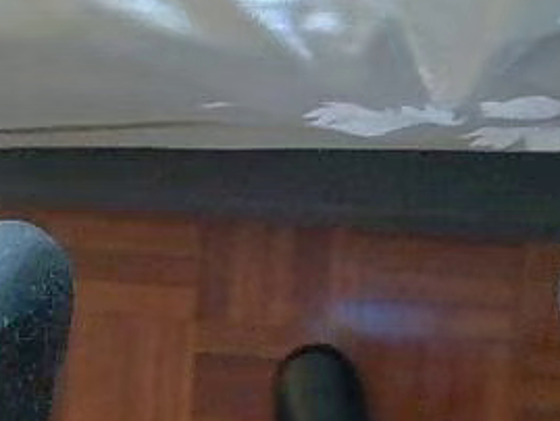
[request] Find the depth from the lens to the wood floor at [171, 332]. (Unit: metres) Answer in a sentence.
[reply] The wood floor at [171, 332] is at a depth of 0.730 metres.
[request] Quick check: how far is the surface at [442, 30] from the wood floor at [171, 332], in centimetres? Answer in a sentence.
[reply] Between the surface at [442, 30] and the wood floor at [171, 332], the distance is 55.3 centimetres.
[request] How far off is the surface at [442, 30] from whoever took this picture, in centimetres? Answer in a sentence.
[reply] Seen from the camera, the surface at [442, 30] lies at a depth of 21.6 centimetres.
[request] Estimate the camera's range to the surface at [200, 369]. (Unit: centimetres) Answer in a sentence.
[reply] The surface at [200, 369] sits 72.5 centimetres from the camera.
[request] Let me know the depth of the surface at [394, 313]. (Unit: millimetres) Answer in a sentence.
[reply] Relative to the camera, the surface at [394, 313] sits at a depth of 721 millimetres.
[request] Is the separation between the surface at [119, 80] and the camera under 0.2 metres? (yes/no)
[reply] no
